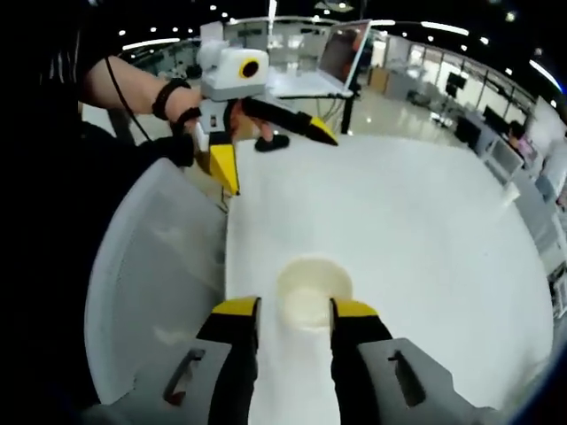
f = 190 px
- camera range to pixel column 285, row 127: 8.4 inches
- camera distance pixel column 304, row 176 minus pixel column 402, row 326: 8.1 inches
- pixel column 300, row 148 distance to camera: 19.8 inches
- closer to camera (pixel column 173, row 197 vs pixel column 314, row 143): Pixel column 173, row 197
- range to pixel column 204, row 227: 11.4 inches
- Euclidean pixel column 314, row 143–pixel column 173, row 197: 16.4 inches
